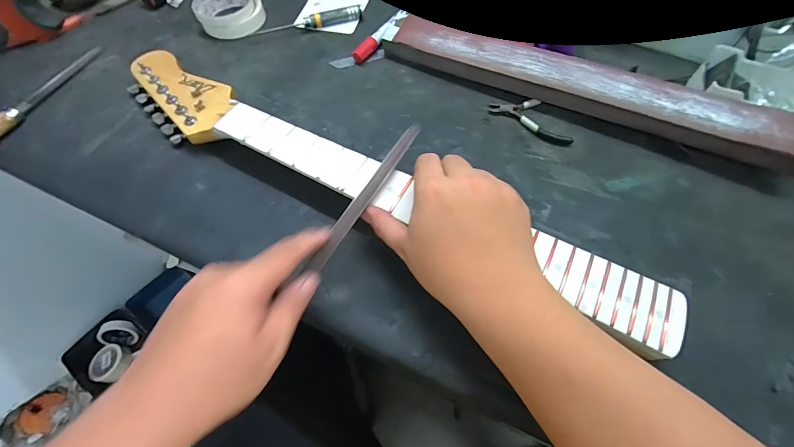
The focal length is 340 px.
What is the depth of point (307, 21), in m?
0.491
